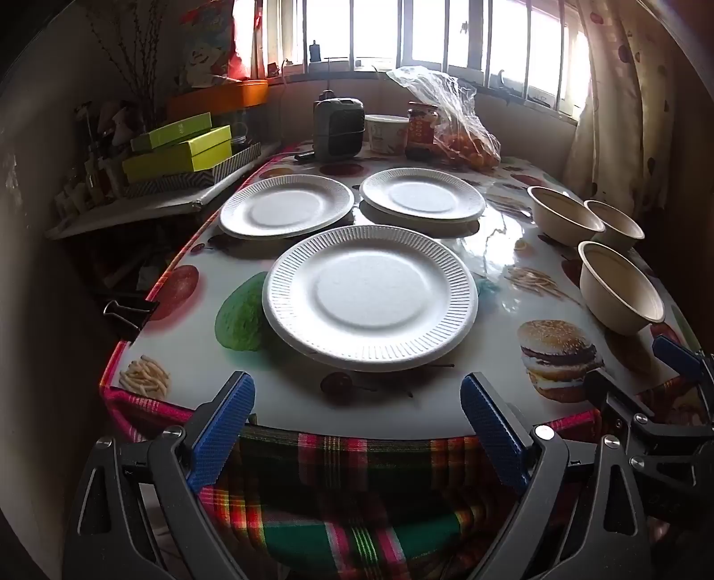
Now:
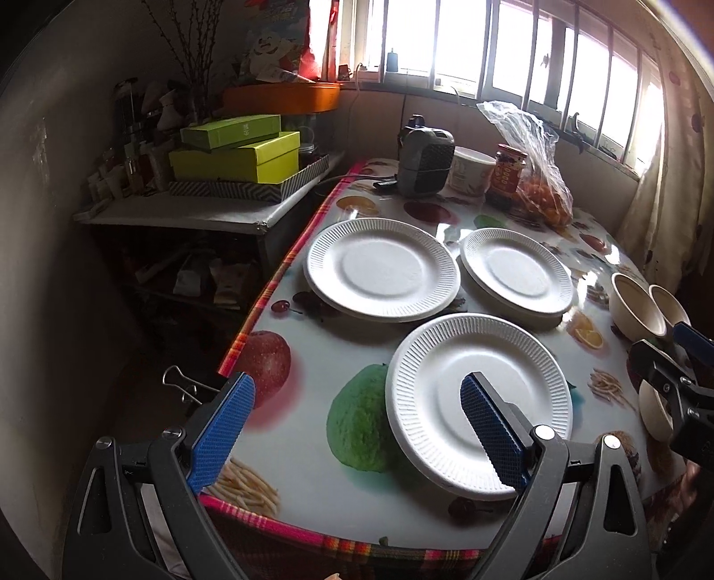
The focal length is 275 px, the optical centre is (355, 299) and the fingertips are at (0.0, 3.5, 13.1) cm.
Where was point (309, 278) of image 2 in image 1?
[220, 224]
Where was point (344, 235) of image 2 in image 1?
[255, 191]
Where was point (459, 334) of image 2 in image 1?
[345, 241]
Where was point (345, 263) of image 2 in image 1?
[254, 210]
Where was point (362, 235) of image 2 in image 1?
[272, 190]
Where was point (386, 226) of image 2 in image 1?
[293, 180]
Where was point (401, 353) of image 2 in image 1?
[281, 258]
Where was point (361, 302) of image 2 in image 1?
[261, 232]
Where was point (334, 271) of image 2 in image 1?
[243, 216]
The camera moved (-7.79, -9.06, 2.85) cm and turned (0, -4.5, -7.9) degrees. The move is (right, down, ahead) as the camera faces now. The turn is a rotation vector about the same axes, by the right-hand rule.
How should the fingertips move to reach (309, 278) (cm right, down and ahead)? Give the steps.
In image 1: (220, 224)
Lens distortion: too large to triangulate
Depth ≈ 27.5 cm
Right of the camera = (x − centre x) × depth / focal length = (309 − 355) × 27.5 / 275 = -4.6 cm
Down from the camera = (y − centre y) × depth / focal length = (278 − 299) × 27.5 / 275 = -2.1 cm
Offset = (right, down, depth) − fingertips = (-4.6, -2.1, 27.5) − (0.0, 3.5, 13.1) = (-4.6, -5.6, 14.4) cm
Would closing now pinch that exact spot? no
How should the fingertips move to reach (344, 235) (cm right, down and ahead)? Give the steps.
In image 1: (255, 191)
Lens distortion: too large to triangulate
Depth ≈ 33.7 cm
Right of the camera ≈ -1.4 cm
Down from the camera ≈ -8.0 cm
Offset = (right, down, depth) − fingertips = (-1.4, -8.0, 33.7) − (0.0, 3.5, 13.1) = (-1.4, -11.5, 20.6) cm
Would closing now pinch that exact spot? no
